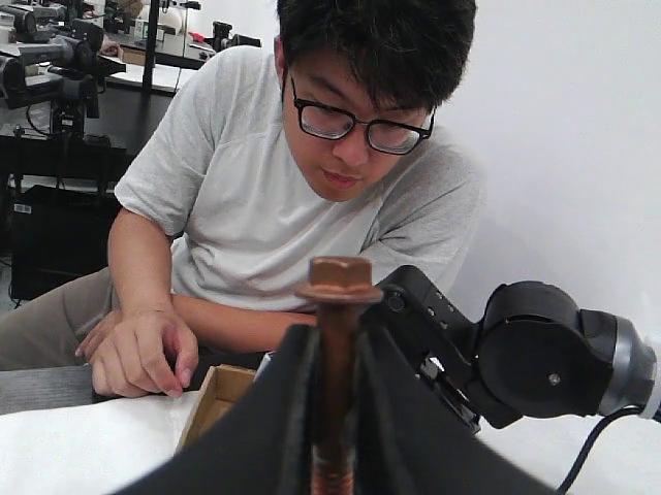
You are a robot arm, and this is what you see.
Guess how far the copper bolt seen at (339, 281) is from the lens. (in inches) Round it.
4
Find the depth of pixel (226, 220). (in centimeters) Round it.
69
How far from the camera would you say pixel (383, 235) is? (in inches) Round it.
25
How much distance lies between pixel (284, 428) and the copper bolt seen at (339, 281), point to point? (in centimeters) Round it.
4
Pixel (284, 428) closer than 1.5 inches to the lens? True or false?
False.
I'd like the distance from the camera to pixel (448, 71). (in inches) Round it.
17
